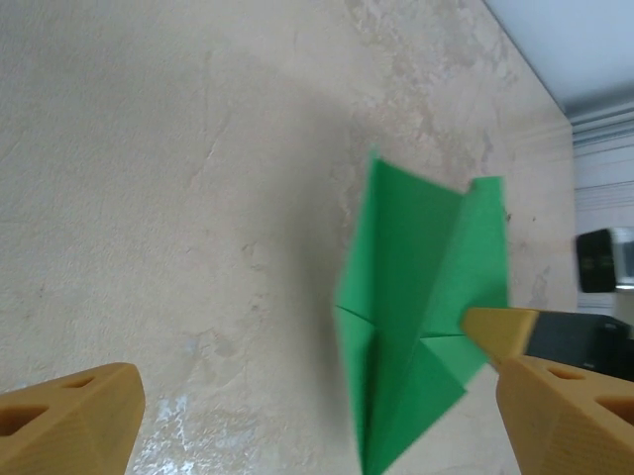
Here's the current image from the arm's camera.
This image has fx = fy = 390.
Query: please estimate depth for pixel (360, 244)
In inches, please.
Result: 9.4
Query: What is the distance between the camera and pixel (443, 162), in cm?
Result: 39.5
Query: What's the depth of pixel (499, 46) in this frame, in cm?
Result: 52.9
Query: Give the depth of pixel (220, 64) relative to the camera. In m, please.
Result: 0.226
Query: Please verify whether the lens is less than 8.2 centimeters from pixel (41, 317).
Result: no
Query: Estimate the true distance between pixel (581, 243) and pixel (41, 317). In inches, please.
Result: 12.4
